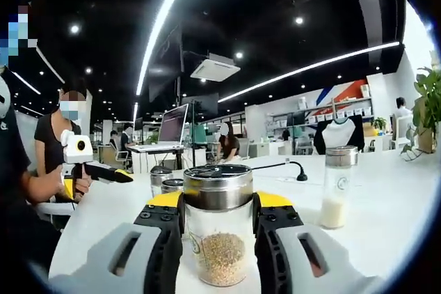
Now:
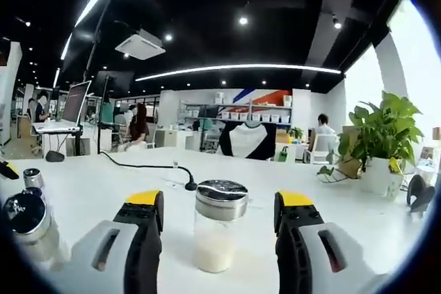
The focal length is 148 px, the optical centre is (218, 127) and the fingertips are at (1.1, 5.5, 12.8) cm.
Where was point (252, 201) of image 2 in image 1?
[351, 182]
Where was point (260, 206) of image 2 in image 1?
[360, 184]
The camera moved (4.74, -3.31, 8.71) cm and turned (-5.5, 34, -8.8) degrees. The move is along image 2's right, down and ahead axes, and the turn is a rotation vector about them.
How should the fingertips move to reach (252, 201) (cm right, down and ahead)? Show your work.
In image 1: (351, 182)
Lens distortion: too large to triangulate
Estimated depth ≈ 33.7 cm
Right of the camera ≈ 8.7 cm
Down from the camera ≈ 19.1 cm
From the fingertips = (right, down, depth) - fingertips = (8.7, 19.1, 33.7) - (1.1, 5.5, 12.8) = (7.6, 13.6, 20.9) cm
Would closing now pinch that exact spot? no
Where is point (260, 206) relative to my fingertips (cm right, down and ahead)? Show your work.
In image 1: (360, 184)
Lens distortion: too large to triangulate
Estimated depth ≈ 31.1 cm
Right of the camera ≈ 10.1 cm
Down from the camera ≈ 19.3 cm
From the fingertips = (right, down, depth) - fingertips = (10.1, 19.3, 31.1) - (1.1, 5.5, 12.8) = (9.0, 13.8, 18.3) cm
Would closing now pinch that exact spot? no
